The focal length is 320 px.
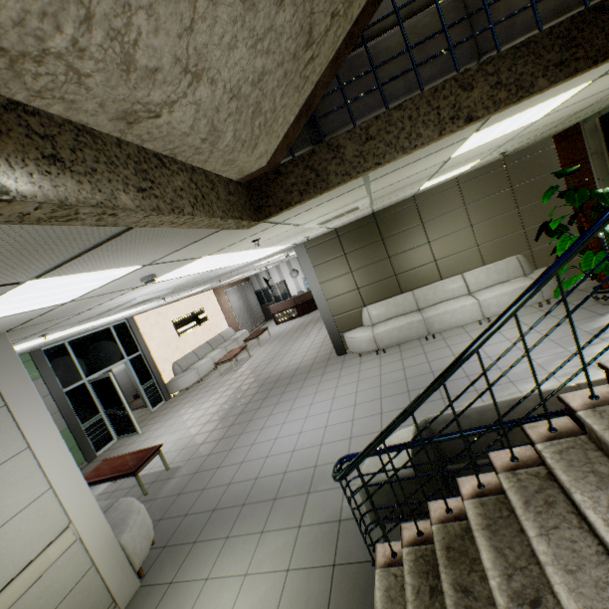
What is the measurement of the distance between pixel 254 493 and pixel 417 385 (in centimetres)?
323

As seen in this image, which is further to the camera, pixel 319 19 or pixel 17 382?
pixel 17 382

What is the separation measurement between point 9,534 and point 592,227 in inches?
206

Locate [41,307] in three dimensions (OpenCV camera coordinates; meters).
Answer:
(-2.33, 0.03, 2.82)

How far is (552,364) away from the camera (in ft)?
15.6

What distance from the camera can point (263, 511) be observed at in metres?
4.15

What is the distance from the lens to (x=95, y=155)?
1.08 meters

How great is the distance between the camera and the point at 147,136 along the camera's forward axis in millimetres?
1301

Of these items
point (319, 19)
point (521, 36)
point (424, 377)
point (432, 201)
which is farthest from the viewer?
point (432, 201)

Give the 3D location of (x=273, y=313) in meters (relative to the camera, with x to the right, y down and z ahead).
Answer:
(-1.82, 0.55, 18.44)

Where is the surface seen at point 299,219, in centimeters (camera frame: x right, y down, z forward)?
(-7, -102, 381)

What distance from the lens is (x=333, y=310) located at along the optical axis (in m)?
8.73

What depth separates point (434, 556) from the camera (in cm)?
244

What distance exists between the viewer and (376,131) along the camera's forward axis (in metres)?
2.11

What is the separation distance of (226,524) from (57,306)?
3369mm

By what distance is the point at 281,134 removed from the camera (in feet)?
6.81

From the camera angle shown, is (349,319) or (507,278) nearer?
(507,278)

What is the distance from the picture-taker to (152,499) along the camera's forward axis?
5519 mm

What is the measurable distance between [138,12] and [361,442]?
16.4ft

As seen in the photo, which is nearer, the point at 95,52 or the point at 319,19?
the point at 95,52

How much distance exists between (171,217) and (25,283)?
1.20 metres

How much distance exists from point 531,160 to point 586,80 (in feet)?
17.9

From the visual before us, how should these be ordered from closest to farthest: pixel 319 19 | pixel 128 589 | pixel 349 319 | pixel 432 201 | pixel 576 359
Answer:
pixel 319 19, pixel 128 589, pixel 576 359, pixel 432 201, pixel 349 319
